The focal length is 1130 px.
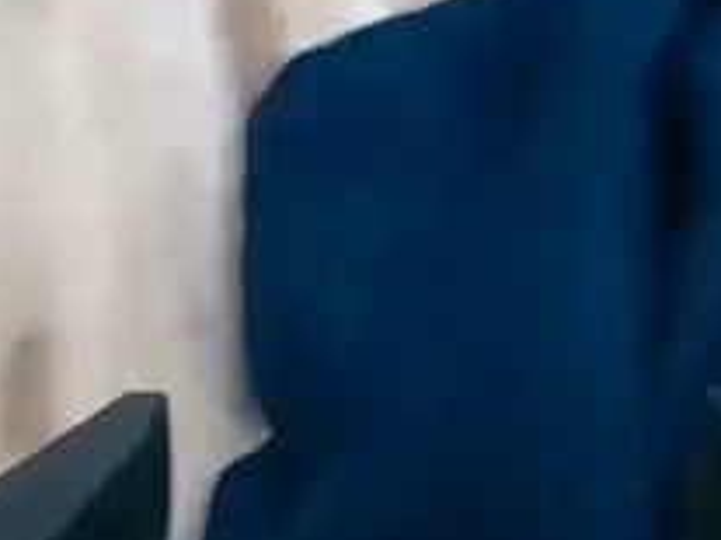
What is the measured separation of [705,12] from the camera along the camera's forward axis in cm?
20.1

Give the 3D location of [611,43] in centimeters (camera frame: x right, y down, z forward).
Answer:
(4.3, -3.9, 19.6)

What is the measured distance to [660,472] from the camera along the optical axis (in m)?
0.165

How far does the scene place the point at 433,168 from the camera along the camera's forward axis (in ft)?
0.670

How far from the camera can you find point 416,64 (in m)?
0.218

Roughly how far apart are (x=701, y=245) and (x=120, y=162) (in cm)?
14.7

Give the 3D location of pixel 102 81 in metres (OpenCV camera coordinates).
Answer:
(-0.065, -0.048, 0.284)

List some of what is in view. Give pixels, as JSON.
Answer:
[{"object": "garment", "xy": [562, 280]}]

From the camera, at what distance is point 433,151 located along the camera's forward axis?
20.6 cm

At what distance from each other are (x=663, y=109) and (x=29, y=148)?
0.167 m

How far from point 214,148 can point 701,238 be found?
0.122 metres

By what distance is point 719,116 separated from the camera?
18.6 centimetres

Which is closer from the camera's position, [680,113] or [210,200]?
[680,113]

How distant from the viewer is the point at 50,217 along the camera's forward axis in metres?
0.277

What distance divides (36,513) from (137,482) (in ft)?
0.043

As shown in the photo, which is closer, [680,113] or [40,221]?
[680,113]

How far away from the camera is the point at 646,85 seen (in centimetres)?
19.1
